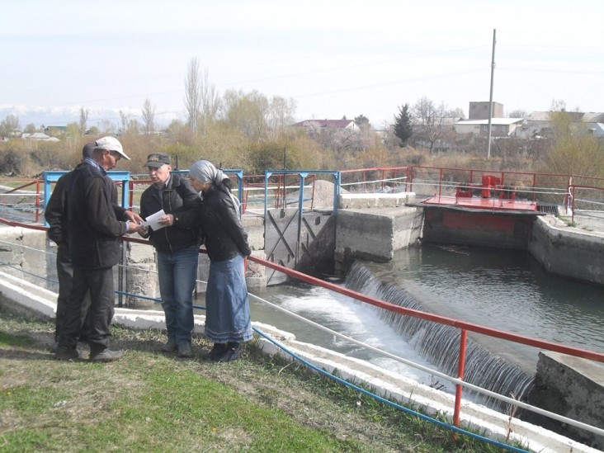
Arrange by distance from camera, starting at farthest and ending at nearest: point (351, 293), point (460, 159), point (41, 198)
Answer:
1. point (460, 159)
2. point (41, 198)
3. point (351, 293)

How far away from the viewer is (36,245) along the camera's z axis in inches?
443

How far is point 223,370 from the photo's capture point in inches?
182

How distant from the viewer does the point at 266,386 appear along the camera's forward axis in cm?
436

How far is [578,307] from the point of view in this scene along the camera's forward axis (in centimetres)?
1253

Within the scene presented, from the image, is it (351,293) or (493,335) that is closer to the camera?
(493,335)

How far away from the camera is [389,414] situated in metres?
3.97

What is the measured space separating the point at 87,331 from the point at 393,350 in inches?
270

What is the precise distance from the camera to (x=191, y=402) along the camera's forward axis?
12.9 ft

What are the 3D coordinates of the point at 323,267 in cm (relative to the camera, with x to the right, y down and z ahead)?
(60, 119, 1712)

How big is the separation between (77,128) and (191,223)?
6396 centimetres

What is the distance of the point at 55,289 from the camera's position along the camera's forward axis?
449 inches

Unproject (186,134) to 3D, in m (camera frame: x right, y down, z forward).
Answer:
(-8.44, -6.78, 43.69)

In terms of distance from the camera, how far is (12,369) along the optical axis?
439cm

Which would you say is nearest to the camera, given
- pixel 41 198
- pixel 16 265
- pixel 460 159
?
pixel 16 265

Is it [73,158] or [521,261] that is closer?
[521,261]

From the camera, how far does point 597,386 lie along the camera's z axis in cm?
578

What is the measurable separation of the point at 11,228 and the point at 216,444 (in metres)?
9.06

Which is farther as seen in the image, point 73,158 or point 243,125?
point 243,125

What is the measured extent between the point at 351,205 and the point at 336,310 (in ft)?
15.2

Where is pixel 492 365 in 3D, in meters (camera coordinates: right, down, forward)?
(2.63, 1.91, 8.23)

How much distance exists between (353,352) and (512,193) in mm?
11019

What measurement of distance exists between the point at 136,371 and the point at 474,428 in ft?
7.93
